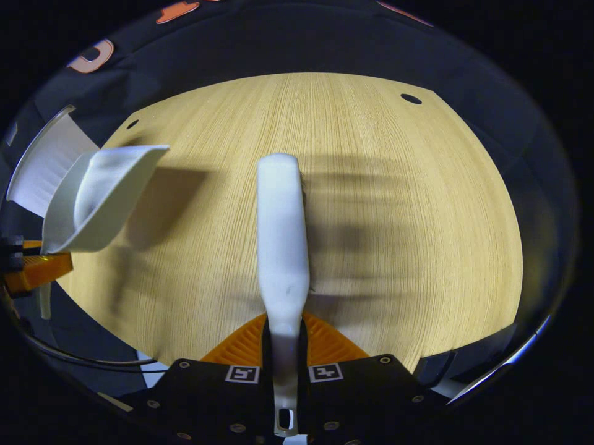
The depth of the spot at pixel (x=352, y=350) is 8.2 centimetres.
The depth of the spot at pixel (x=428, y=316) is 14.3 centimetres.
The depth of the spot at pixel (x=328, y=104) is 24.6 centimetres.
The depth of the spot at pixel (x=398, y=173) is 19.5 centimetres.
